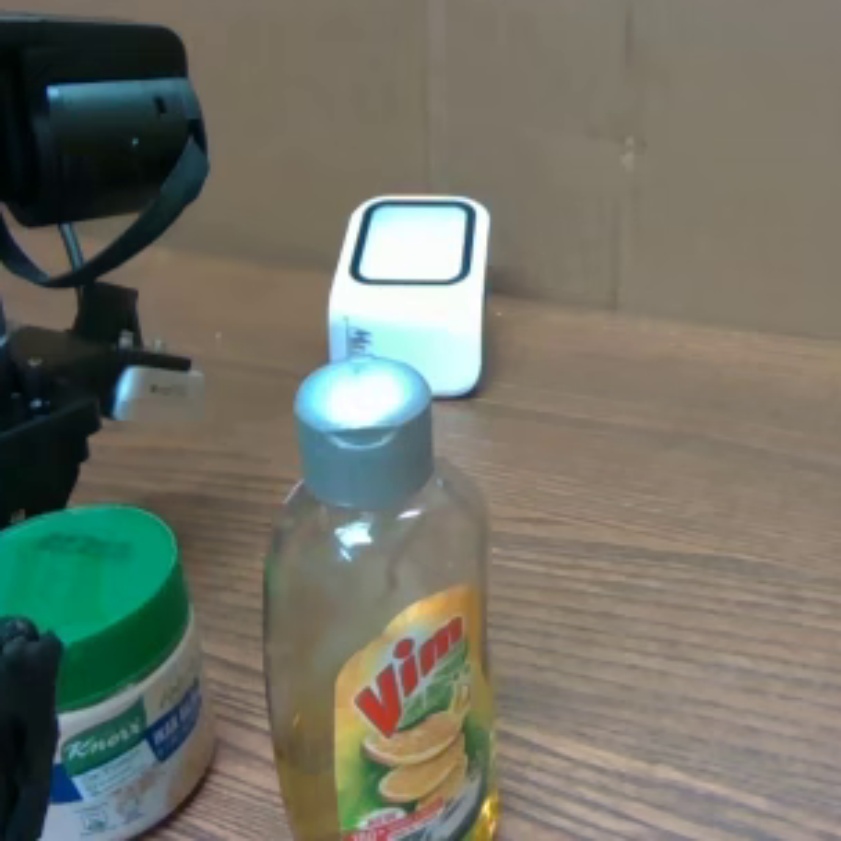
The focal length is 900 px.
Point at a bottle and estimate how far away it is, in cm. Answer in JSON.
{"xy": [380, 687], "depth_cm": 22.0}
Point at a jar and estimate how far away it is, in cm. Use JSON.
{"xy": [78, 568], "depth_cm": 26.5}
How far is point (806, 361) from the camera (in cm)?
58.6
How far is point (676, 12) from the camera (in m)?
0.564
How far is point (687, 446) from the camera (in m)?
0.488
